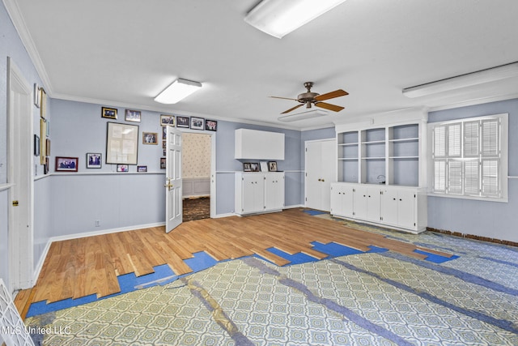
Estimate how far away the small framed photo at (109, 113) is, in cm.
468.0
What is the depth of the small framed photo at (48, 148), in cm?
385.7
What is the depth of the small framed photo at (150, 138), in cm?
510.2
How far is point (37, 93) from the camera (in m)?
2.95
